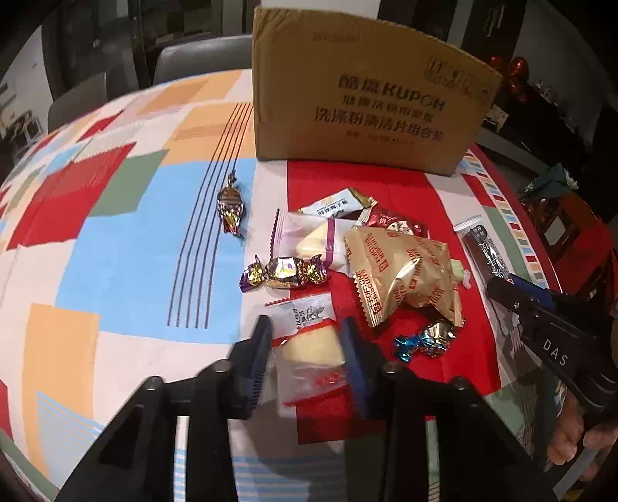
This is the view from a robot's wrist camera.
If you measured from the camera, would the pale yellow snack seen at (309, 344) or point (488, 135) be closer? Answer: The pale yellow snack seen at (309, 344).
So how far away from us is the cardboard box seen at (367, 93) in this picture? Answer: About 15.4 cm.
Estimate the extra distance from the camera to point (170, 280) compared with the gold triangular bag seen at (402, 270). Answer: About 2.7 cm.
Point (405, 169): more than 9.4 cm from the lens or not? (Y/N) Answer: Y.
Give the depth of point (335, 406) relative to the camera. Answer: About 11.4 cm.
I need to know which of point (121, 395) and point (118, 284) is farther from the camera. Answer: Point (118, 284).
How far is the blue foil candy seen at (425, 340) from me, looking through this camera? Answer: About 12.7 cm.
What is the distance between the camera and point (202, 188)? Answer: About 19.2 cm.
